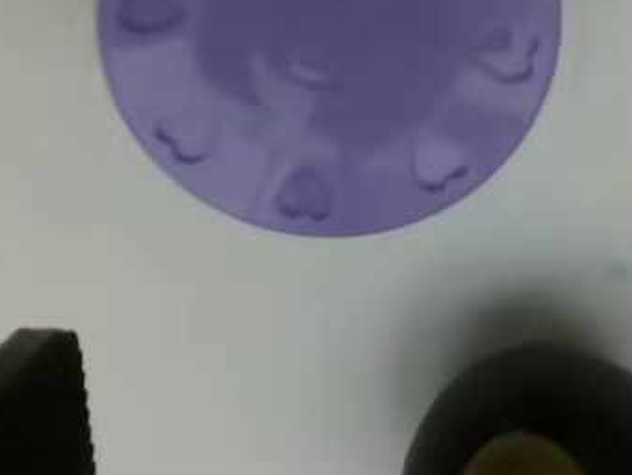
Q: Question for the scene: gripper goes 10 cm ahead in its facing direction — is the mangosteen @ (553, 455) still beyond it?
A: no
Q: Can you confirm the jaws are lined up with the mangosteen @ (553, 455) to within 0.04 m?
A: no
